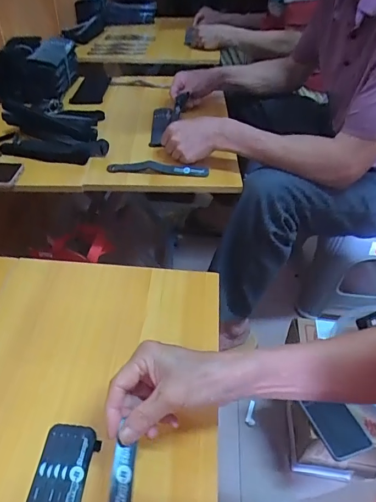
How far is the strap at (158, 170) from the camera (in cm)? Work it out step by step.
Opposite edges: (107, 165), (209, 170)
Real size ≈ 19.7 cm
Size in pixels = √((209 - 107)² + (170 - 165)²) = 102 px
Focal length ≈ 390 px
Depth = focal length · real size / size in pixels = 390 · 19.7 / 102 = 75.3 cm
